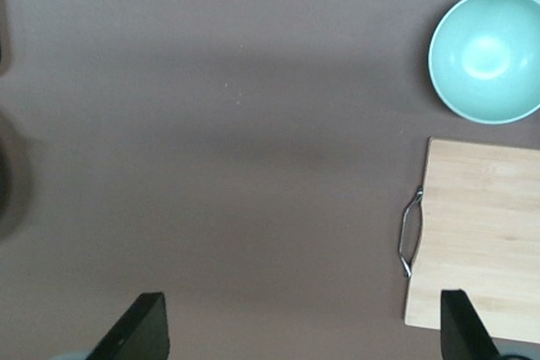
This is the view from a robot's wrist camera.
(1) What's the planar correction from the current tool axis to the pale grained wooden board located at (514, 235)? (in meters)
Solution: Move 0.219 m to the right and 0.112 m down.
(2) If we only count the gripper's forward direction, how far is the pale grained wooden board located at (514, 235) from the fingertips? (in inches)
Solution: Around 14.7 in forward.
